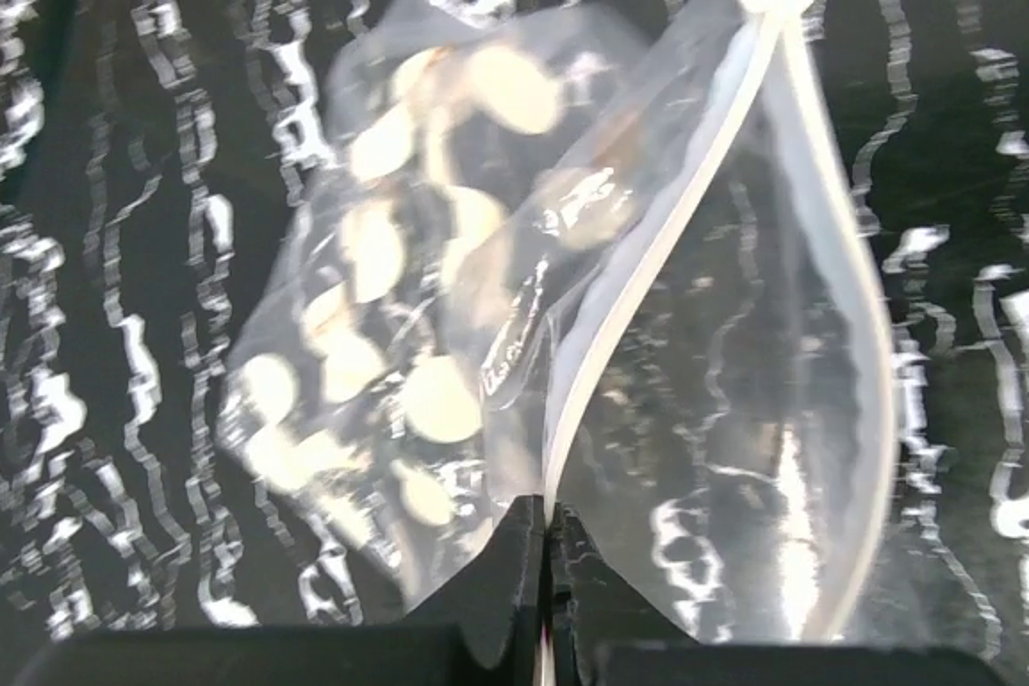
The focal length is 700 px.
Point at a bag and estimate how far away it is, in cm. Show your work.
Pixel: (471, 334)
Edges: (252, 318), (885, 318)
Size in pixels = 885 - 252 = 633 px
True size: about 27.5 cm
Depth = focal length * true size / size in pixels = 700 * 27.5 / 633 = 30.4 cm
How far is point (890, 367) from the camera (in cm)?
26.9
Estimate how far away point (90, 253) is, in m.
0.341
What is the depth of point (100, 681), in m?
0.033
